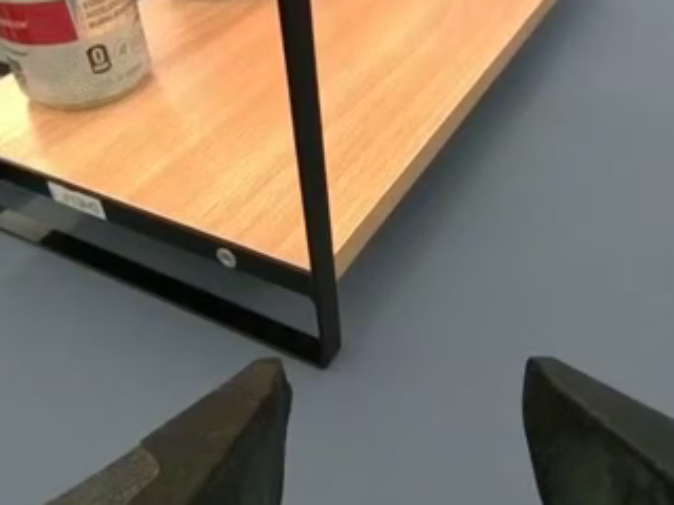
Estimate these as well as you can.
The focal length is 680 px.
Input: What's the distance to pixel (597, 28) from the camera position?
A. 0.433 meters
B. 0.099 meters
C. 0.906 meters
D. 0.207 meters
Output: A
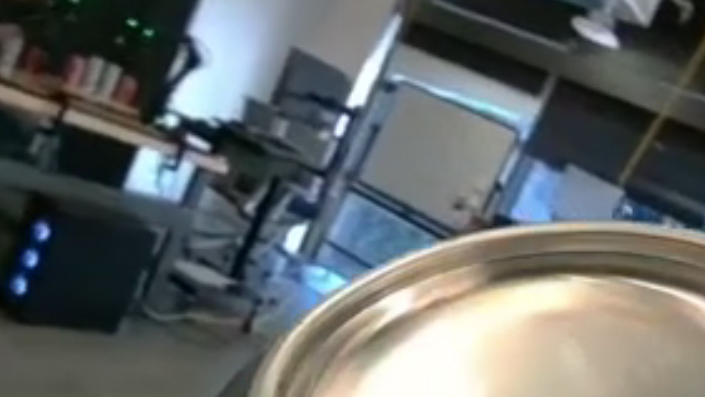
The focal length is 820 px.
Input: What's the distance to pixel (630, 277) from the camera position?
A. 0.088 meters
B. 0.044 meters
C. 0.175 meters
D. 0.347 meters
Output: A
